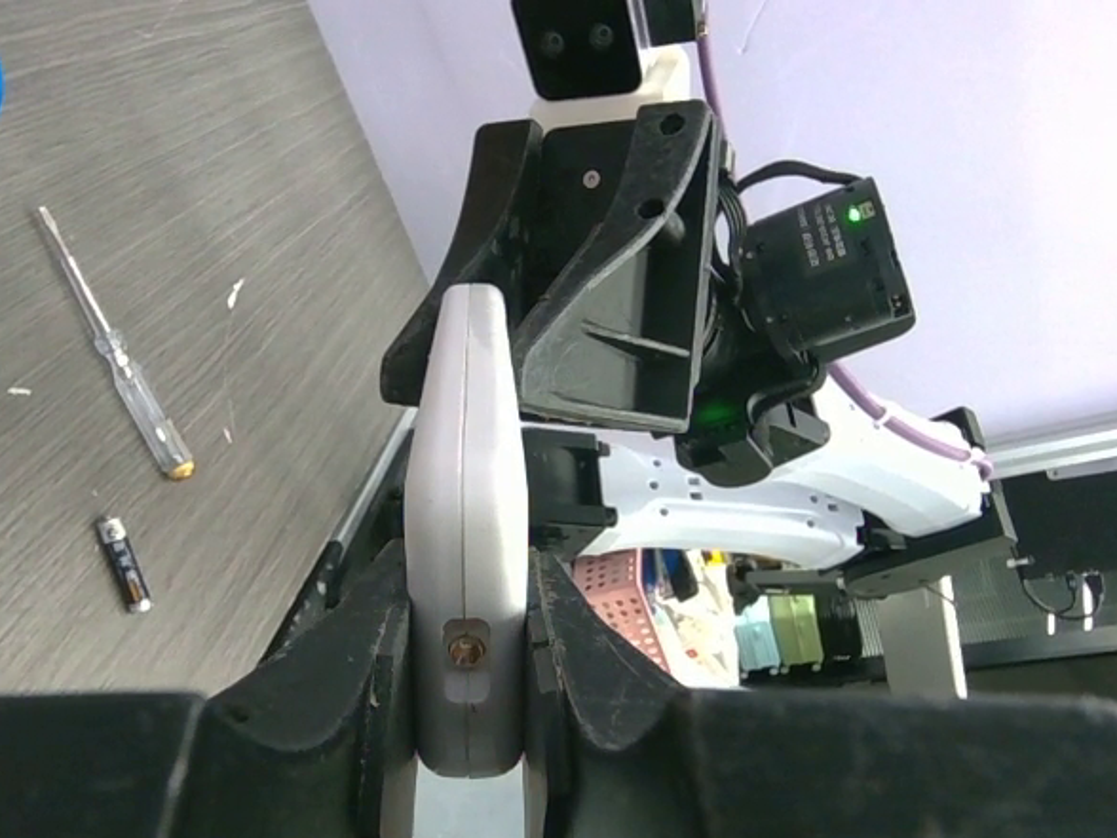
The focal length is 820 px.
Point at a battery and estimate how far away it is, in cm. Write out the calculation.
Position in the image: (114, 536)
Endpoints: (106, 519), (143, 613)
Apparent size = √((143 - 106)² + (613 - 519)²) = 101 px
Real size ≈ 4.3 cm
Distance = focal length × real size / apparent size = 820 × 4.3 / 101 = 34.9 cm
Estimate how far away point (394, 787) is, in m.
0.083
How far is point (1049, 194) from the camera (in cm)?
65.7
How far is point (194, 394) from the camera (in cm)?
42.2
